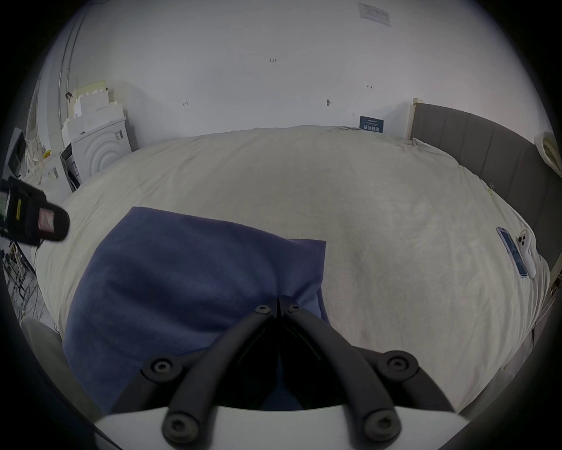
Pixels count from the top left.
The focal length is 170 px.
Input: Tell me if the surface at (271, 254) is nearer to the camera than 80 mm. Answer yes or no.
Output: no
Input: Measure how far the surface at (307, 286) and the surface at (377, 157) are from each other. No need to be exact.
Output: 450 mm
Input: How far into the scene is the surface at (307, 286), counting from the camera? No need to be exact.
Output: 118 mm
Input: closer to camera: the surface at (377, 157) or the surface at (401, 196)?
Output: the surface at (401, 196)
